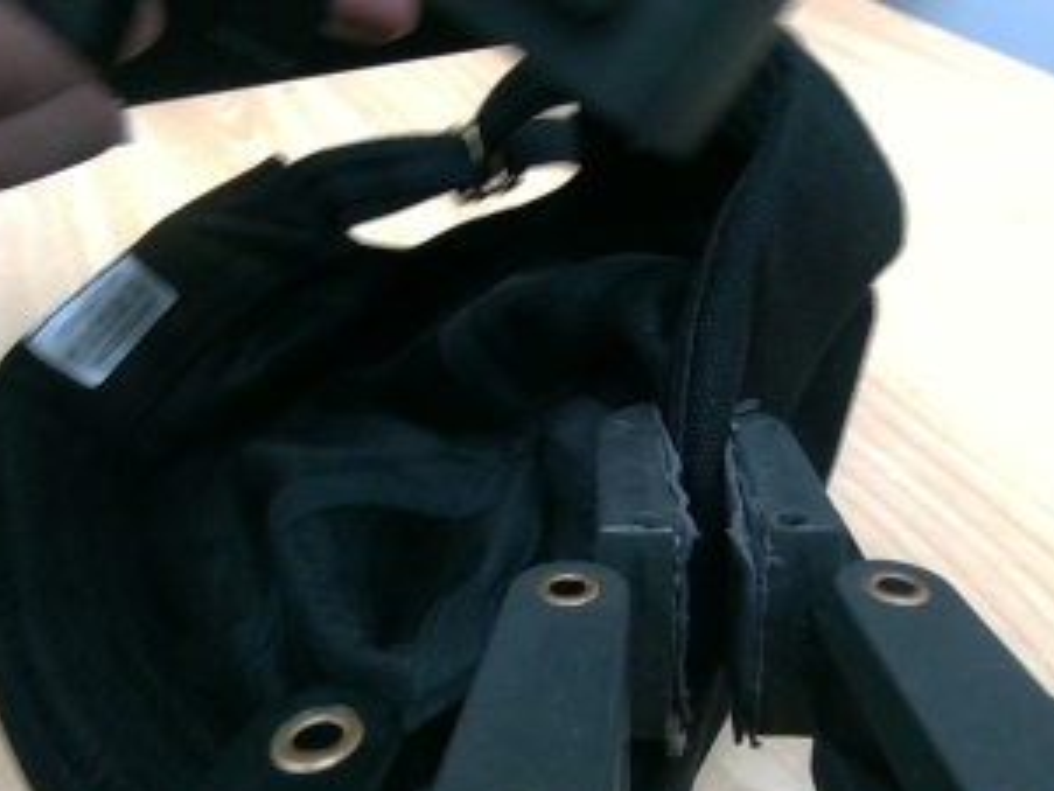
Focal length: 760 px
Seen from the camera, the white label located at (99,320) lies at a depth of 17.9 centimeters.
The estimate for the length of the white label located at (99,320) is 3.1 centimeters.
